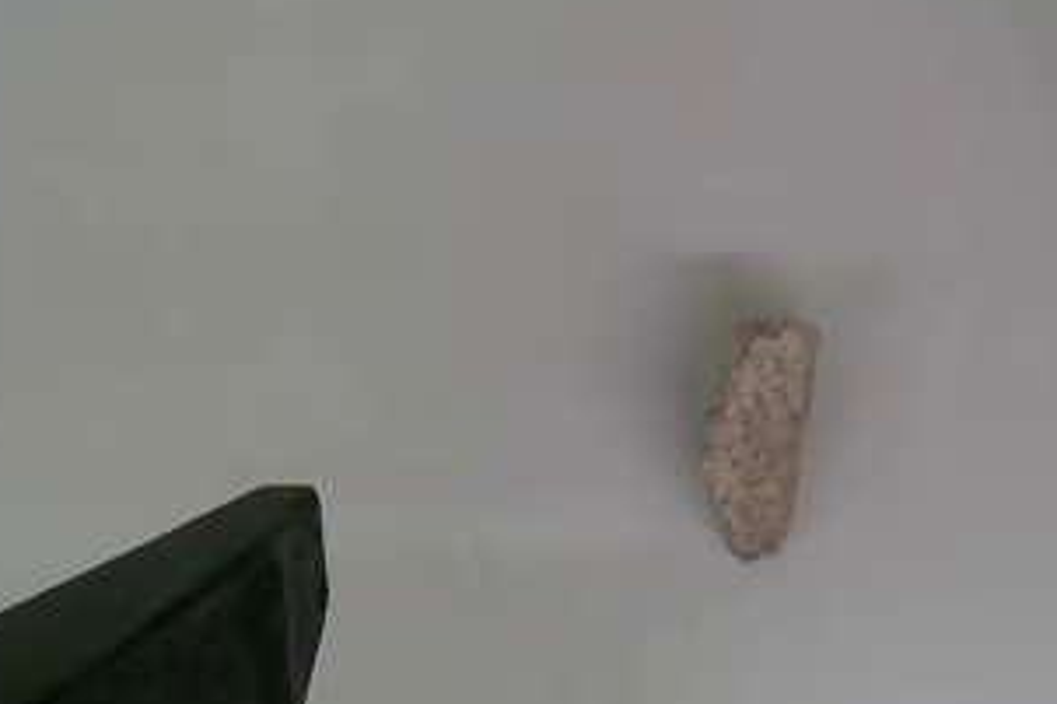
The span of the rock along its longest direction is 65 millimeters.
The rock sits 366 millimeters from the camera.
